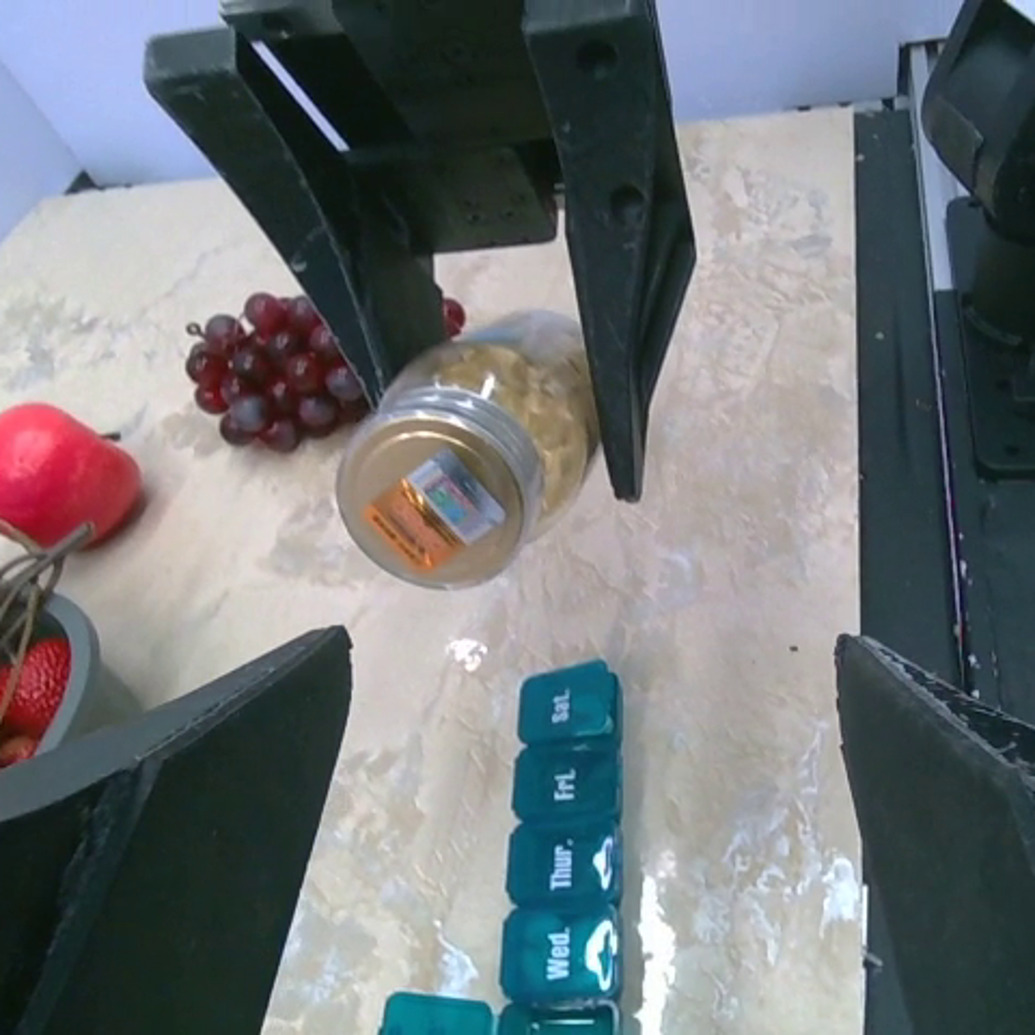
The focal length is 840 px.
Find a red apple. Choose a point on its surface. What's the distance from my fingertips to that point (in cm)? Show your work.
Where the fingertips would meet: at (590, 663), depth: about 14.8 cm
Red apple: at (35, 468), depth: about 41.2 cm
Ahead = object depth - fingertip depth = 41.2 - 14.8 = 26.4 cm
Right of the fingertips: about -29.0 cm
Down from the fingertips: about -5.2 cm
Straight-line distance = sqrt(ahead^2 + right^2 + down^2) = sqrt(26.4^2 + (-29.0)^2 + (-5.2)^2) = 39.6 cm
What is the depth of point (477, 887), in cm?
31.3
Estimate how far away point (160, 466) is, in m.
0.491
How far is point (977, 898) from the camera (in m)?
0.089
